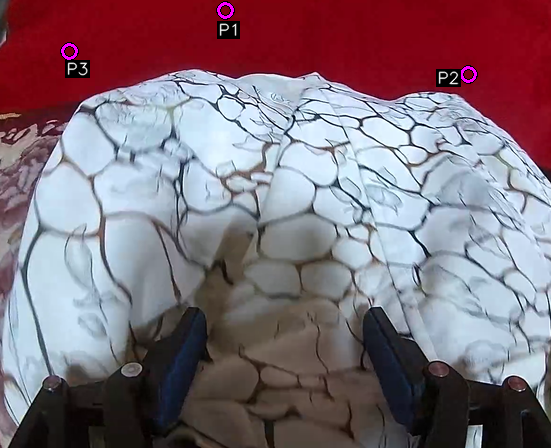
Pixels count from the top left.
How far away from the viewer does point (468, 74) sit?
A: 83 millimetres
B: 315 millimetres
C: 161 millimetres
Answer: B
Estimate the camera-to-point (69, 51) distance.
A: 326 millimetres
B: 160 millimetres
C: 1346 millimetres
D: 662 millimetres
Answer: A
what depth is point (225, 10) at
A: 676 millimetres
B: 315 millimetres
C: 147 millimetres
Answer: B
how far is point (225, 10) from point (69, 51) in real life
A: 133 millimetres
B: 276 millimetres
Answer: B
